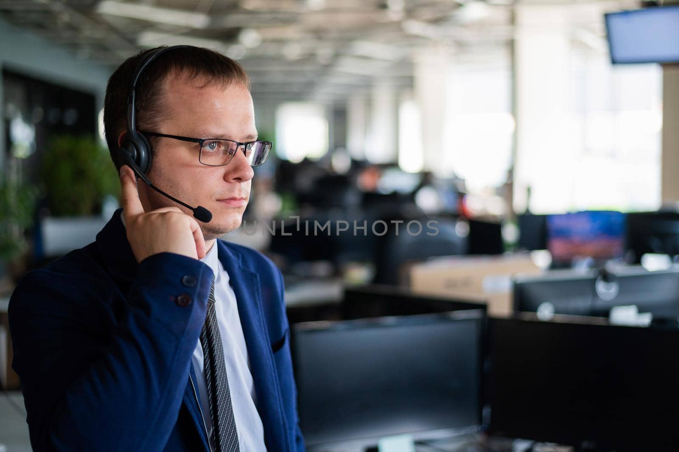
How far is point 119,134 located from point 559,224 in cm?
380

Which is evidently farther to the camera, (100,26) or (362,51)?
(362,51)

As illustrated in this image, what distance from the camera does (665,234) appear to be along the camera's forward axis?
4520 mm

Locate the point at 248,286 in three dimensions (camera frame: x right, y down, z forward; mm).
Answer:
(-187, 124, 1288)

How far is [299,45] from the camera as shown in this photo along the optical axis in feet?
38.8

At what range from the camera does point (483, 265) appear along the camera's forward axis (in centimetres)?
249

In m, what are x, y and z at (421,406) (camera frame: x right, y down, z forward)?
(0.23, 0.51, 1.76)

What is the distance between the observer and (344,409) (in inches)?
66.4

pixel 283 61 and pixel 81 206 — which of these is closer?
pixel 81 206

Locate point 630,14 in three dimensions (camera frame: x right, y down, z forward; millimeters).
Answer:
(1345, -978, 2902)

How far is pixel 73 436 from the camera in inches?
32.3

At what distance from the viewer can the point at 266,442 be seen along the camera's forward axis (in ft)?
3.85

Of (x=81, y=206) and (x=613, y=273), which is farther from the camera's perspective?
(x=81, y=206)

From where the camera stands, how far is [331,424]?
1.68m

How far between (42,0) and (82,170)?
6.98ft

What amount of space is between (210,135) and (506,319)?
1.07 metres

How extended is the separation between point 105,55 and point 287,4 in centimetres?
558

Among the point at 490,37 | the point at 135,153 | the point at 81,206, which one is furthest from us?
the point at 490,37

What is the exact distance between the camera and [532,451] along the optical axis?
1893mm

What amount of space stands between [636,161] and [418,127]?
6849mm

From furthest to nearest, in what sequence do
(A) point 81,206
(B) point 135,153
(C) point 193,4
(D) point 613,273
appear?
(C) point 193,4 → (A) point 81,206 → (D) point 613,273 → (B) point 135,153

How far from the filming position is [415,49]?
12.8 meters

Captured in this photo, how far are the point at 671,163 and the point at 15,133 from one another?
29.4 feet
